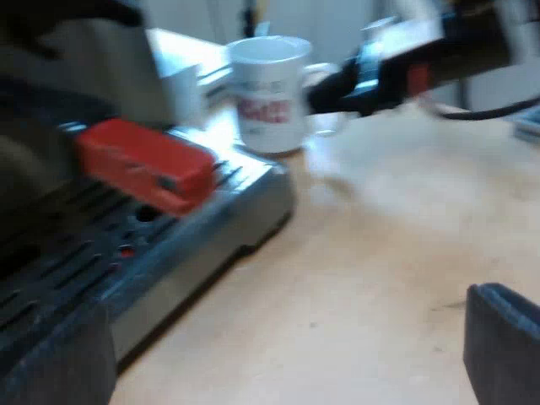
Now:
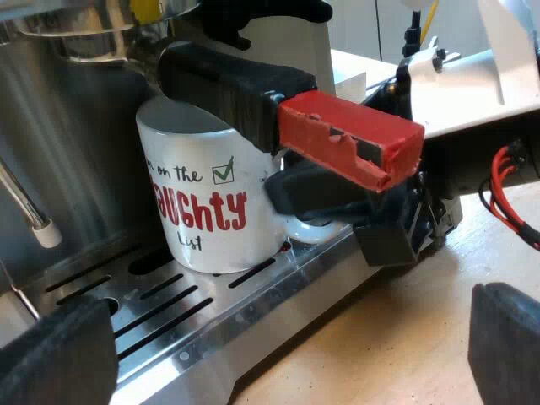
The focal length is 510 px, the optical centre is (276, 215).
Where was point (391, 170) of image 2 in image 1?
[189, 198]
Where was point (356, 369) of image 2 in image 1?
[209, 359]
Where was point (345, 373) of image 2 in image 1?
[198, 364]
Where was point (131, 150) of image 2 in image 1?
out of view
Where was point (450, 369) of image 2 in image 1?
[292, 343]
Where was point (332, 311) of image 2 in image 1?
[183, 306]
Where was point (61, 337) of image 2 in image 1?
on the gripper
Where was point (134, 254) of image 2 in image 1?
out of view
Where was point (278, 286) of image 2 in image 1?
[122, 293]
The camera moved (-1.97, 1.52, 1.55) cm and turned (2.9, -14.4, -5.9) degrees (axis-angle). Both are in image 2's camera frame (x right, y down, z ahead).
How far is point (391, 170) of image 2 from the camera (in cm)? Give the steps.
Same point in image 1: (189, 198)
Lens distortion: small
Without the rotation = (189, 198) rotated by (-2.9, 14.4, 5.9) degrees = (319, 222)
Shift in x = 319 − 391 = -72 px
Pixels from centre = 319 − 276 = 43 px
Depth = (focal length × move right − pixels from centre × move ahead) ÷ shift = (510 × (-1.97) − 43 × 1.55) ÷ (-72) = (-1004.7 − 66.65) ÷ (-72) = -1071.35 ÷ (-72) = 14.9 cm
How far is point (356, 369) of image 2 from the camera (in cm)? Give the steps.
Same point in image 1: (209, 359)
Lens distortion: small
Without the rotation = (209, 359) rotated by (-2.9, 14.4, 5.9) degrees = (322, 385)
Shift in x = 322 − 356 = -34 px
Pixels from centre = 322 − 276 = 46 px
Depth = (focal length × move right − pixels from centre × move ahead) ÷ shift = (510 × (-1.97) − 46 × 1.55) ÷ (-34) = (-1004.7 − 71.3) ÷ (-34) = -1076 ÷ (-34) = 31.6 cm
